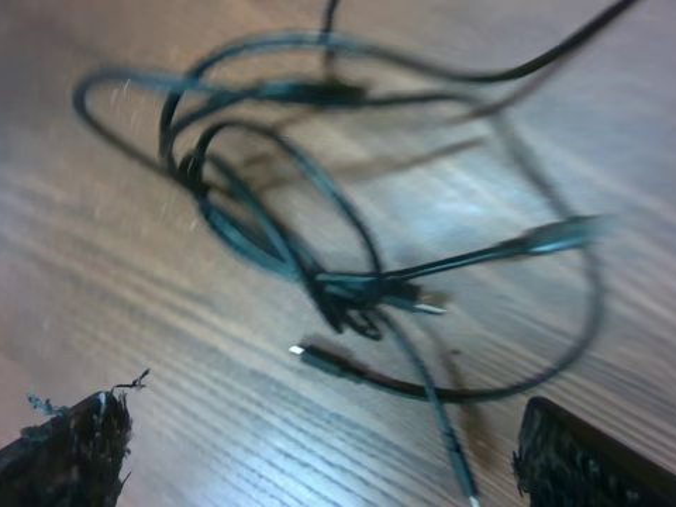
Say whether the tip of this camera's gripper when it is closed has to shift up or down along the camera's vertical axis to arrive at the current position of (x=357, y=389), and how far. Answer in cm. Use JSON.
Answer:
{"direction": "down", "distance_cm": 3.8}

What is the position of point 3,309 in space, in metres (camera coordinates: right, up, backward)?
(-0.228, -0.038, -0.305)

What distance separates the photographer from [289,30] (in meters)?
0.252

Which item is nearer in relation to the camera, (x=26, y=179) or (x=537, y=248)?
(x=537, y=248)

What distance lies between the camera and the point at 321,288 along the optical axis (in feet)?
0.813

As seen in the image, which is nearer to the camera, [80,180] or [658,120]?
[658,120]

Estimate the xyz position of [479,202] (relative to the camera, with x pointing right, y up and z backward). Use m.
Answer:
(0.070, 0.025, -0.227)

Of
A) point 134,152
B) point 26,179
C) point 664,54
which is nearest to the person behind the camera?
point 664,54

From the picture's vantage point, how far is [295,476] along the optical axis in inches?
9.95

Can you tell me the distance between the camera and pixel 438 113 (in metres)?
0.232

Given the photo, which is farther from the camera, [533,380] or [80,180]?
[80,180]

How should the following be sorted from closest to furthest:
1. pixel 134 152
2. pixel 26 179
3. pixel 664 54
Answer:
pixel 664 54
pixel 134 152
pixel 26 179

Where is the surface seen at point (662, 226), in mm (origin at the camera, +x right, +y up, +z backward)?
(147, 12, -207)

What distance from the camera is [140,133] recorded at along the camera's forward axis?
0.277 m

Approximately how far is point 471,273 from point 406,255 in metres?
0.033

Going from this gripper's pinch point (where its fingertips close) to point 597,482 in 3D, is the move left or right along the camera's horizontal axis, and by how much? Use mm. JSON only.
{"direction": "right", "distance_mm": 42}

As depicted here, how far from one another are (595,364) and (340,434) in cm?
13.1

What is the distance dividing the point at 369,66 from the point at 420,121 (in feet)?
0.133

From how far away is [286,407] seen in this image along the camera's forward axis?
0.254m

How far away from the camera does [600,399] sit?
0.703ft

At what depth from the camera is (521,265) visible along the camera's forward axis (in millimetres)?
222

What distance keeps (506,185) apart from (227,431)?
20.4 cm

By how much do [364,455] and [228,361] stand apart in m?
0.091

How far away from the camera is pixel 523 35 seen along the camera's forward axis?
22.1 cm

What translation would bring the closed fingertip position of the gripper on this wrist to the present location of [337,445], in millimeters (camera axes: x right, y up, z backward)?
(1, -69, -152)

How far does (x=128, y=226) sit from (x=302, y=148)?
0.394ft

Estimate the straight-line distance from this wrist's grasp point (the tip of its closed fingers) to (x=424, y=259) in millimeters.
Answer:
150
